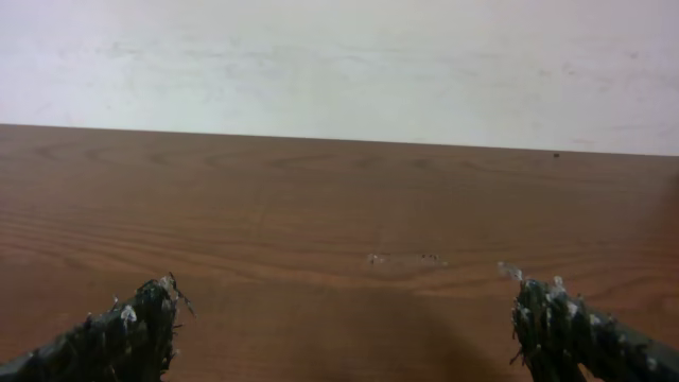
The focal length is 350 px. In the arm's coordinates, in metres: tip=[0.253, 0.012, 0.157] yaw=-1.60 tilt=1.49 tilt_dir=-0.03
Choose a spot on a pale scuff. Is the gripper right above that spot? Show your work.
Pale scuff: at (403, 260)
Spot straight below the gripper: below the image
Error right in the image ≈ 0.068 m
Error up in the image ≈ 0.210 m
Image right, in the arm's axes = (cos(yaw), sin(yaw)) = (cos(-1.60), sin(-1.60)) = (-0.029, -1.000)
Image up, in the arm's axes = (-sin(yaw), cos(yaw)) = (1.000, -0.029)
Move = error right × image right + error up × image up = 0.068 × (-0.029, -1.000) + 0.210 × (1.000, -0.029) = (0.208, -0.074) m
New position = tip + move = (0.253, 0.012) + (0.208, -0.074) = (0.461, -0.062) m
Distance to move = √(0.208² + (-0.074)²) = 0.221 m
Lined up (within 0.02 m)? 0.221 ≥ 0.02, so no
